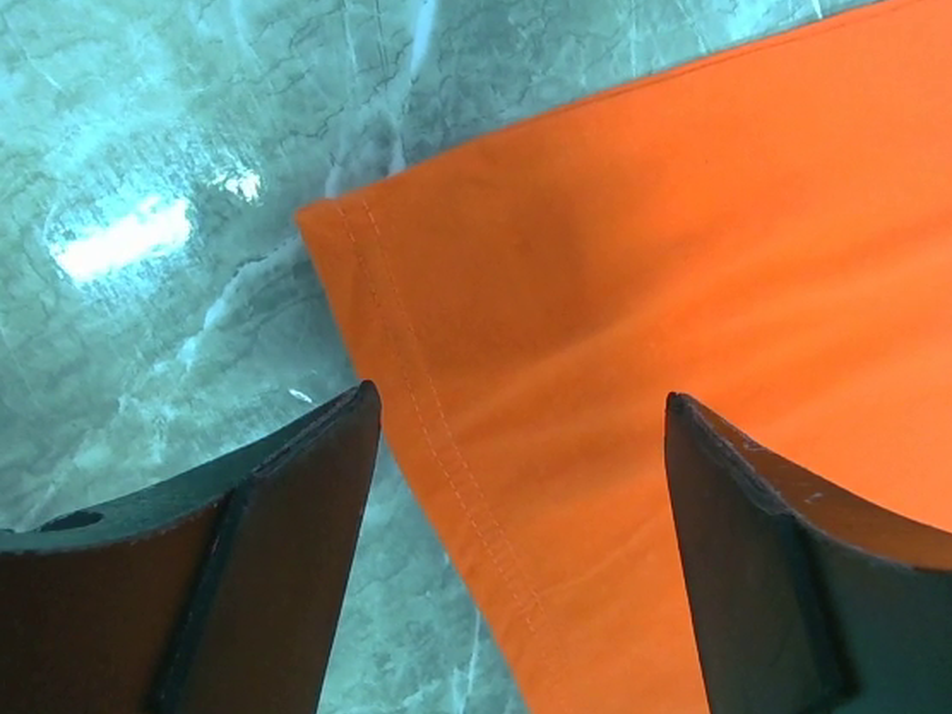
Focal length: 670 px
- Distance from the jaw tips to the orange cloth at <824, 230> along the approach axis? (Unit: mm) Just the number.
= 82
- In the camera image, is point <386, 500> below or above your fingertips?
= below
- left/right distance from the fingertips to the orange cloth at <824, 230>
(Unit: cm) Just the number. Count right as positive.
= +9.5
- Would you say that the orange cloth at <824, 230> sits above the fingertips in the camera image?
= yes
